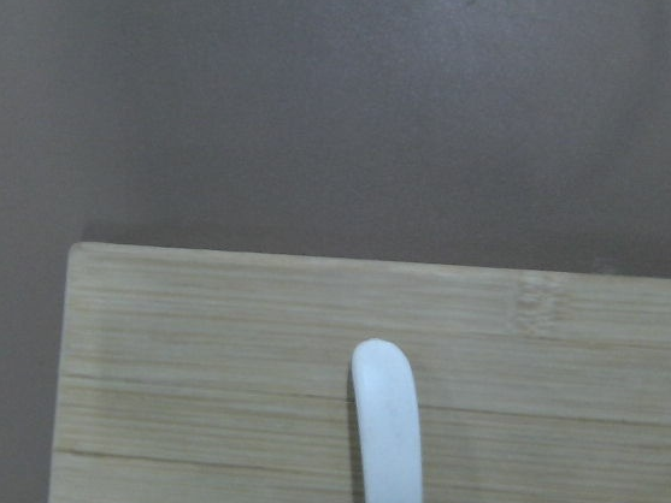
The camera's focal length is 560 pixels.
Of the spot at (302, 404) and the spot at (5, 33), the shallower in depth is the spot at (302, 404).
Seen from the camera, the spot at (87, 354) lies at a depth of 6.8 inches.
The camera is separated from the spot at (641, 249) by 7.0 inches.
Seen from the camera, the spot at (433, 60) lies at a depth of 7.2 inches.
